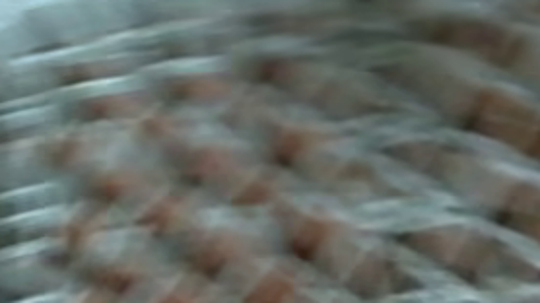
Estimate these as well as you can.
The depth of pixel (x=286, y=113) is 14.9in.
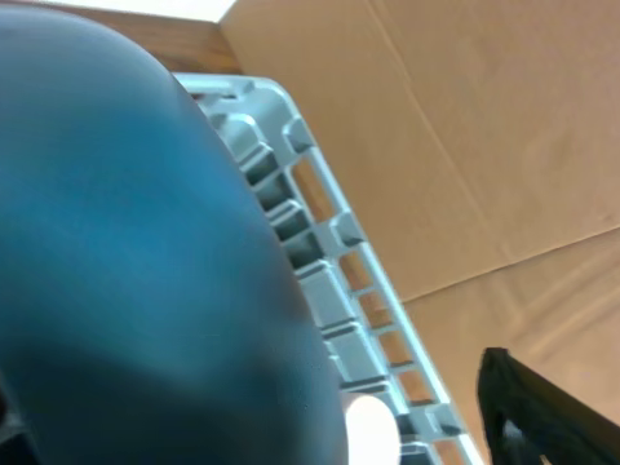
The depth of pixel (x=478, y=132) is 15.6in.
